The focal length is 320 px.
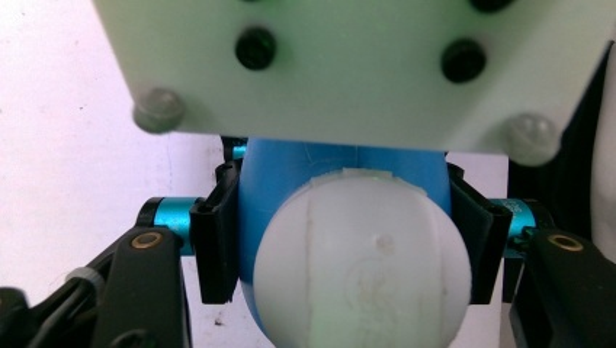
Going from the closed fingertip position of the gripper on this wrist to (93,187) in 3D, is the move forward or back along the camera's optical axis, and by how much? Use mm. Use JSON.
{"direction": "forward", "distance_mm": 168}

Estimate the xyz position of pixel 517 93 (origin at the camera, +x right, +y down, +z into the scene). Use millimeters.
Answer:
(32, -13, 48)

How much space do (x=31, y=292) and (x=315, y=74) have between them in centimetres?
36.9

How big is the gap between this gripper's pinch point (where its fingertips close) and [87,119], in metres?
0.27

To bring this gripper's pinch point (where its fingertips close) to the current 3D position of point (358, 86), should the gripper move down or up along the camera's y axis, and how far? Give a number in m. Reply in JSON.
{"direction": "up", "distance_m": 0.021}

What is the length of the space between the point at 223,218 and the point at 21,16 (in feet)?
1.10

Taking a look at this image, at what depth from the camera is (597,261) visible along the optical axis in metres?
0.07

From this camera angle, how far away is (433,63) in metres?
0.05

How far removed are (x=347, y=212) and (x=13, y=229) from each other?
35.4cm

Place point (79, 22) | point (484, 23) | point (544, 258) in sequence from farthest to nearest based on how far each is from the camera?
point (79, 22), point (544, 258), point (484, 23)

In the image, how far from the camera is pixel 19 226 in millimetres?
283

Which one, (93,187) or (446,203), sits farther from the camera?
(93,187)

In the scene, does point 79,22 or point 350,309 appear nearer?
point 350,309

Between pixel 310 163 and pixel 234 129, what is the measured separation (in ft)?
0.09

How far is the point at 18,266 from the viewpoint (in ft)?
0.94

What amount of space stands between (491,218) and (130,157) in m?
0.29

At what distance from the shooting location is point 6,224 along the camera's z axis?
0.28m

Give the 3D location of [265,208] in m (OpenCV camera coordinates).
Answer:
(-0.011, 0.009, 0.082)

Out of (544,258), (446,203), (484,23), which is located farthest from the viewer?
(446,203)

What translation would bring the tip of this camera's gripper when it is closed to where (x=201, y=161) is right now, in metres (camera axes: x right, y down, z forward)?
(-0.105, -0.019, 0.166)

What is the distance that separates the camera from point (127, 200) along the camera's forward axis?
28.2 cm

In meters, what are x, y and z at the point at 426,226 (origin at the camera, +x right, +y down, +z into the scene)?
(0.023, 0.010, 0.062)

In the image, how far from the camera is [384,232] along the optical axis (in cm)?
6.1

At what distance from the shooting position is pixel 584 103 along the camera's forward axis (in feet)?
1.22

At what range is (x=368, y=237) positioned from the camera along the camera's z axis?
0.198 ft

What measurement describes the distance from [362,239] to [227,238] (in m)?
0.04
